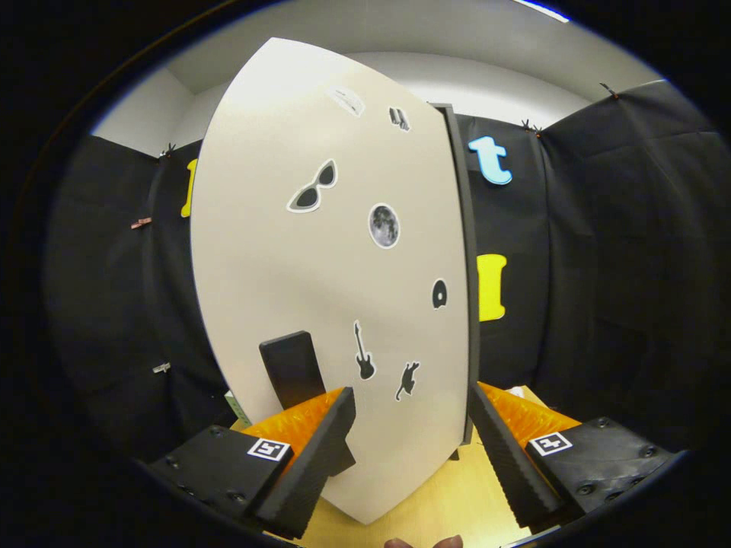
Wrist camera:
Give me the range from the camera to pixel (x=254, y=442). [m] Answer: 0.068 metres.
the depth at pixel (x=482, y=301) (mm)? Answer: Around 935 millimetres.
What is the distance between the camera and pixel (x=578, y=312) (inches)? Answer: About 29.1 inches.
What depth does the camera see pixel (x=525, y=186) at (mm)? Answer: 871 millimetres.
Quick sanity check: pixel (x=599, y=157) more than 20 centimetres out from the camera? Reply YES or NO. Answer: YES
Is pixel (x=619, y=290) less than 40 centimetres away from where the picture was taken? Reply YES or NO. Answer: NO
